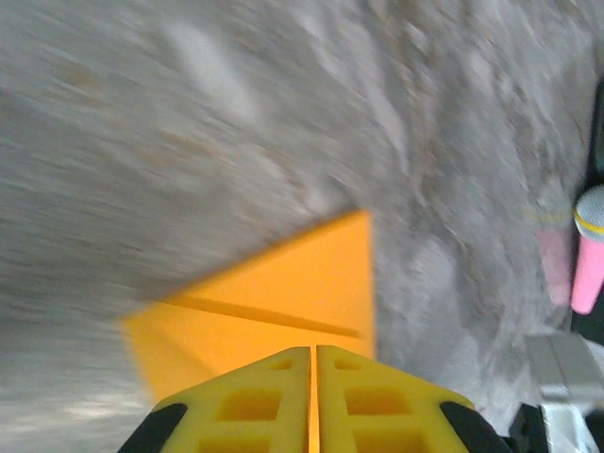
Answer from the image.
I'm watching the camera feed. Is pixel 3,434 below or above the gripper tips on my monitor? Pixel 3,434 appears below the gripper tips in the photo.
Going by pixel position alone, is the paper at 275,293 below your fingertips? No.
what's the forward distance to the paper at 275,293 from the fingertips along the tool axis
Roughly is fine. 4 centimetres more.
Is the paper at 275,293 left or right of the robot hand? I'd say left.
